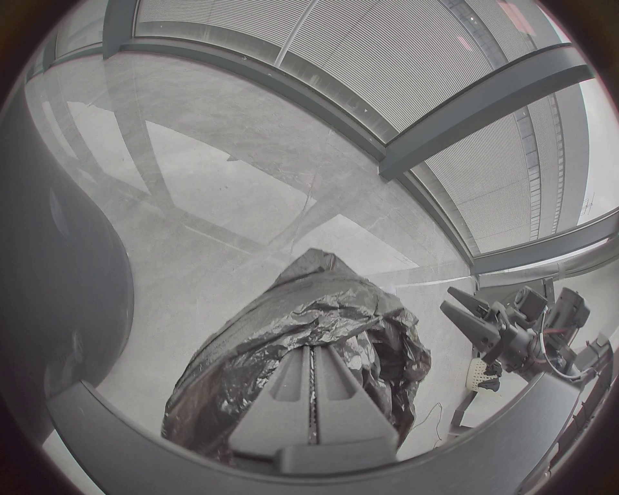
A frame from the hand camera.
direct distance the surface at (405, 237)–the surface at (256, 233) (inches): 23
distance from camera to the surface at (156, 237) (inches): 9
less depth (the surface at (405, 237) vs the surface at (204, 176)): surface at (204, 176)
